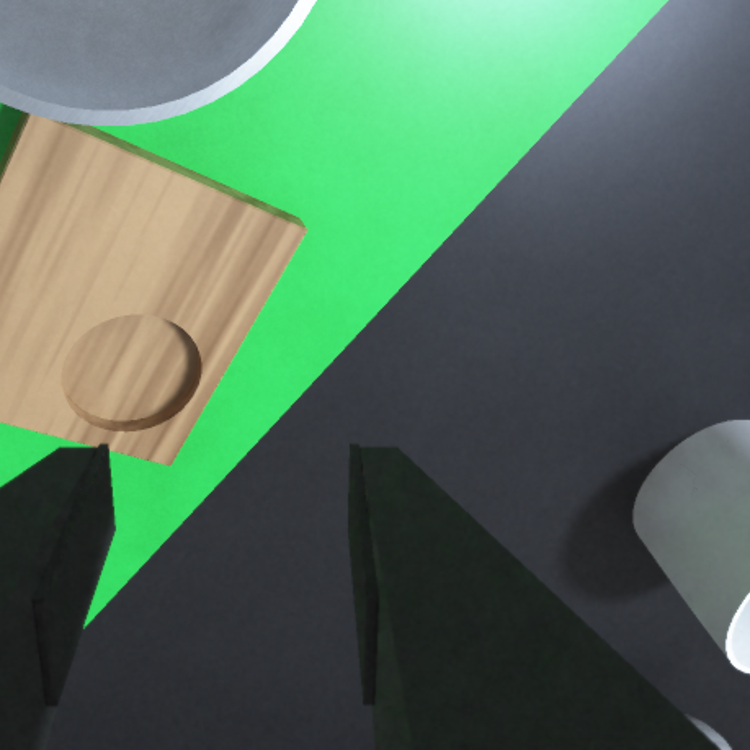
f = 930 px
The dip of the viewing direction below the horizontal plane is 50 degrees.
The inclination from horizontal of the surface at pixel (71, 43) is 50 degrees.
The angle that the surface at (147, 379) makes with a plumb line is 90 degrees.
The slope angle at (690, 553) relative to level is 86 degrees.
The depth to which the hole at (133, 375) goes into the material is 0.5 cm.
